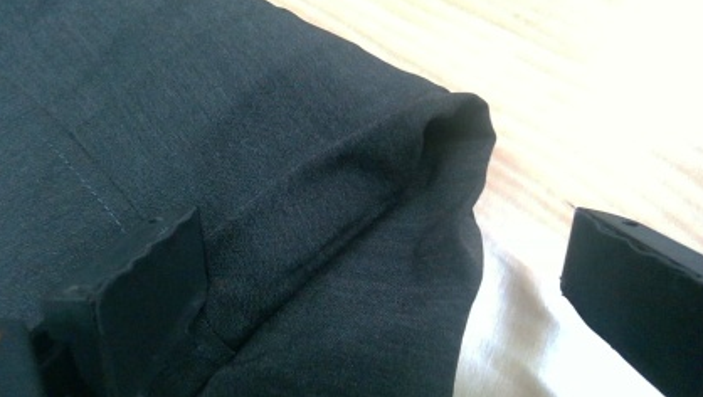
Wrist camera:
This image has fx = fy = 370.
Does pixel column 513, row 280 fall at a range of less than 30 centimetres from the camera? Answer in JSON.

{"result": true}

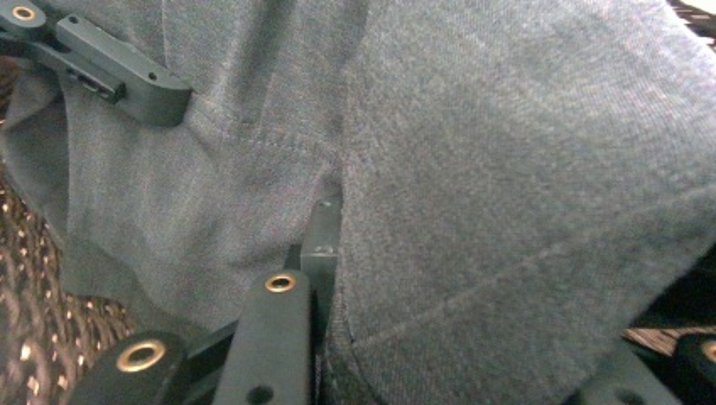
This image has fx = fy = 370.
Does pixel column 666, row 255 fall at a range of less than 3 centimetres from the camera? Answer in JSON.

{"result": false}

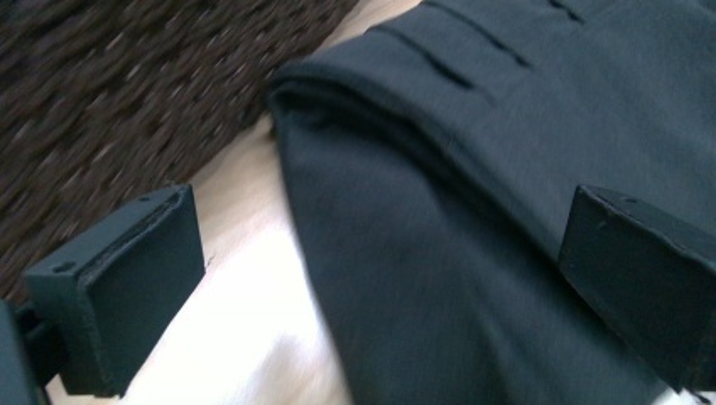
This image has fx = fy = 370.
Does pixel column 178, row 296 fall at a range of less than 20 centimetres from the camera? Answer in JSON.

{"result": true}

